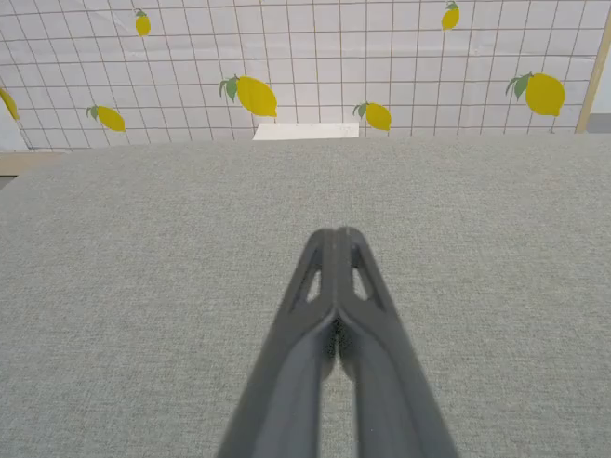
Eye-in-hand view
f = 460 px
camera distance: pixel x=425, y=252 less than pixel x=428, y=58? yes
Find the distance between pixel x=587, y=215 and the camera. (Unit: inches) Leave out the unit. 12.6
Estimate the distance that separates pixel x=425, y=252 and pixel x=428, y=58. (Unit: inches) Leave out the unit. 26.9
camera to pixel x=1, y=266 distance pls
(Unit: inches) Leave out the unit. 13.6
